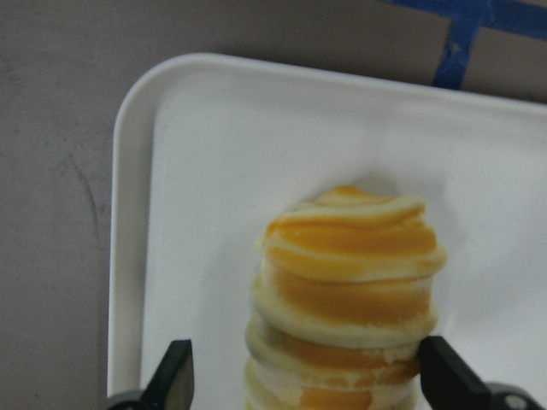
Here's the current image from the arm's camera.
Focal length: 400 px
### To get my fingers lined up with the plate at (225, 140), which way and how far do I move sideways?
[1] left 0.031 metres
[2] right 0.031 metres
[1]

